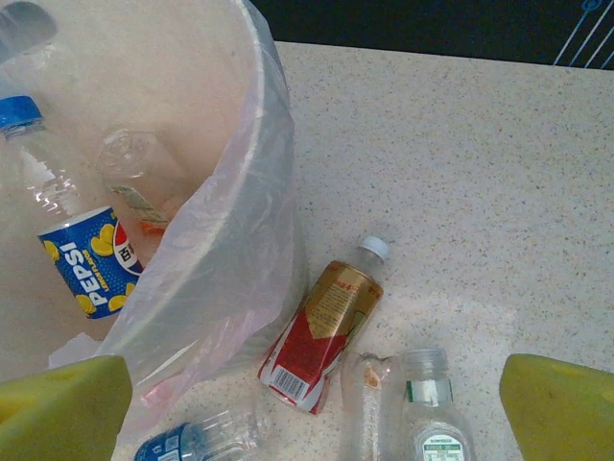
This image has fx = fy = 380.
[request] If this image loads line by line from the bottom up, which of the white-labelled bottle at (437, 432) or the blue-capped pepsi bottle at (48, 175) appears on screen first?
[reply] The white-labelled bottle.
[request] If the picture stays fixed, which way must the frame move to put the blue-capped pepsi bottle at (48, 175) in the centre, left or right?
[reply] Left.
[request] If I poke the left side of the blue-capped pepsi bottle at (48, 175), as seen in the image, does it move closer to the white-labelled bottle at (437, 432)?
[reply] Yes.
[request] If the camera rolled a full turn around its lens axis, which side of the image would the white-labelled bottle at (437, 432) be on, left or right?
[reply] Right.
